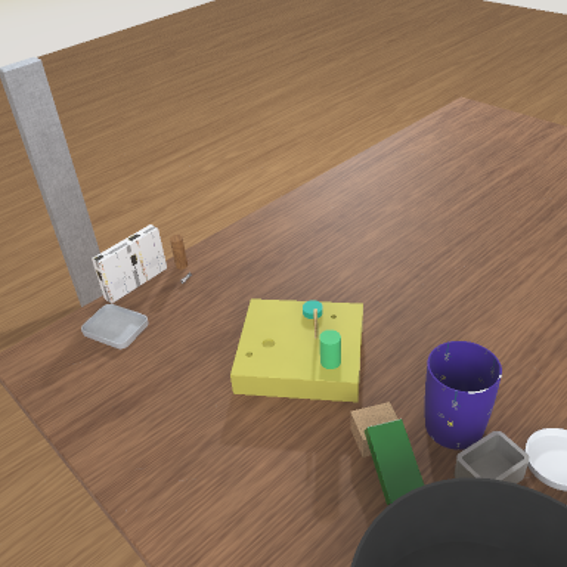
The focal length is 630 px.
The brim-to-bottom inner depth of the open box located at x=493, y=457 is 29 mm.
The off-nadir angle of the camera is 51°.
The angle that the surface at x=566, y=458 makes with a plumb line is 90°.
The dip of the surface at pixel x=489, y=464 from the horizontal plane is 1°.
